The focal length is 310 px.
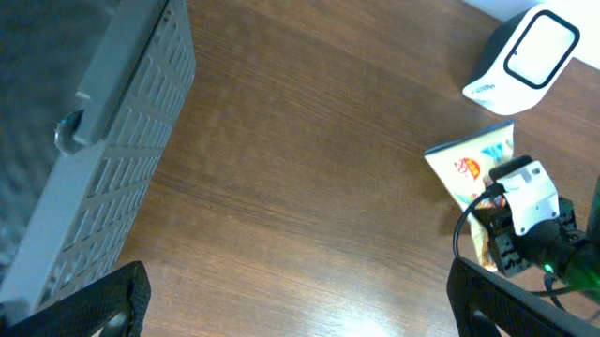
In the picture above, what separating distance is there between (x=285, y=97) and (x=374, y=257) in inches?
10.56

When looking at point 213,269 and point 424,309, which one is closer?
point 213,269

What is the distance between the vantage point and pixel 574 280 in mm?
294

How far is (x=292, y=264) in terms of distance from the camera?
1.424 feet

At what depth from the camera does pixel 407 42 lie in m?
0.456

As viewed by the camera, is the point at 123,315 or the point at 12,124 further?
the point at 12,124

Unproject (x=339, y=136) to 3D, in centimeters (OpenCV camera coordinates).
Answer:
(5.5, -4.9, 44.2)

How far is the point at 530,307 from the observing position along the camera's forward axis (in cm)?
6.5

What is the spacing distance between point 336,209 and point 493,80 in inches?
11.12

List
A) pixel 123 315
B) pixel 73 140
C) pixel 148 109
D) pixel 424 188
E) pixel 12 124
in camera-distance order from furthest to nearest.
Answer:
pixel 424 188, pixel 12 124, pixel 148 109, pixel 73 140, pixel 123 315

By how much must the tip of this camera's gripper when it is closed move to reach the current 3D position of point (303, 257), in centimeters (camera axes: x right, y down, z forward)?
(0.3, 9.3, 34.1)

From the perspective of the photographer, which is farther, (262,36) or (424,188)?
(424,188)

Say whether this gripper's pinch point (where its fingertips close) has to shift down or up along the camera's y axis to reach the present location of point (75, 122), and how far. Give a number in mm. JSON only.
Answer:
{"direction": "up", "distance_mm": 55}

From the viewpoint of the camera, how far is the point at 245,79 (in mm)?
421

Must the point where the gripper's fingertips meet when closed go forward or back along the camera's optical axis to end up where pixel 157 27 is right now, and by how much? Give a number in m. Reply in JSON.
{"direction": "forward", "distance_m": 0.058}

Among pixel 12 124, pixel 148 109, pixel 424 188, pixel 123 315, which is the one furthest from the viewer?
pixel 424 188

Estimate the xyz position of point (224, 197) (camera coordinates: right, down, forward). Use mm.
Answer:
(-106, 39, 419)

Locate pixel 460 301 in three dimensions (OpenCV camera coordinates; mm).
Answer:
(45, 38, 86)

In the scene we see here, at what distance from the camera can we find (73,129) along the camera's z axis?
0.135 meters

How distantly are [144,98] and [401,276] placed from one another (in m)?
0.416

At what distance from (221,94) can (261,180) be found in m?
0.130

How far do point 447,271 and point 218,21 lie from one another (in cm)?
50.0

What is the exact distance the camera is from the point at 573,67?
0.499m

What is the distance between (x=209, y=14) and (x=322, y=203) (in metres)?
0.305

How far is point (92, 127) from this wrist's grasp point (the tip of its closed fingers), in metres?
0.114

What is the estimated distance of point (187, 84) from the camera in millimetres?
373

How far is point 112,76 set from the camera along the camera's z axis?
13.6 cm
